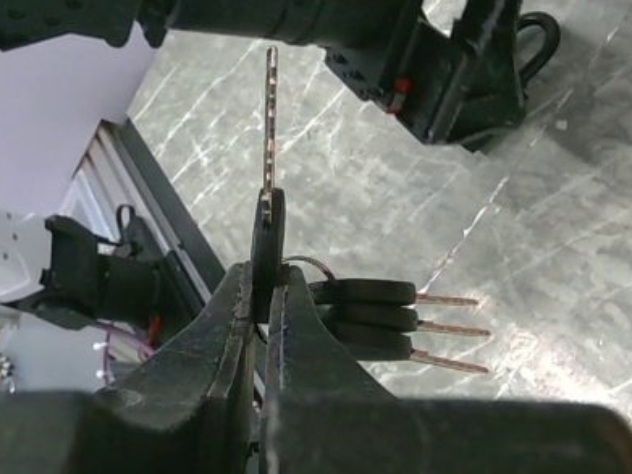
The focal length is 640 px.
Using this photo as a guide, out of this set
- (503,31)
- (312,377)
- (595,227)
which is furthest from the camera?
(595,227)

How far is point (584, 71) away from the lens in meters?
0.37

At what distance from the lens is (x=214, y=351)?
9.3cm

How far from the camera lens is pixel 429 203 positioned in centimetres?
42.7

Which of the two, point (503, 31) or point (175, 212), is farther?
point (175, 212)

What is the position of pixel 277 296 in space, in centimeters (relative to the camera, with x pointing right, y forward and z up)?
(-0.7, 11.9, -1.1)

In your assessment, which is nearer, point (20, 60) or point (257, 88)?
point (257, 88)

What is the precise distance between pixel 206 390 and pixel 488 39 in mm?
255

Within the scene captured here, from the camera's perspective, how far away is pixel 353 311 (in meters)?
0.34

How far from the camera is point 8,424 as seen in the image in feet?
0.11

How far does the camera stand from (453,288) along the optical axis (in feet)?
1.32

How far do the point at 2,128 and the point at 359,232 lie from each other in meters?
0.53

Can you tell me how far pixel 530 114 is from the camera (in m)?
0.39

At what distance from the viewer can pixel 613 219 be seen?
340 millimetres

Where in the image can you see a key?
(270, 130)

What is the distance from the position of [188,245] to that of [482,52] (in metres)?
0.40

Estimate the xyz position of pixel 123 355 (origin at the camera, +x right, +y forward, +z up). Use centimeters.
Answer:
(-20.0, 65.8, -12.2)

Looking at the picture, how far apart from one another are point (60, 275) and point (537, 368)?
1.235ft
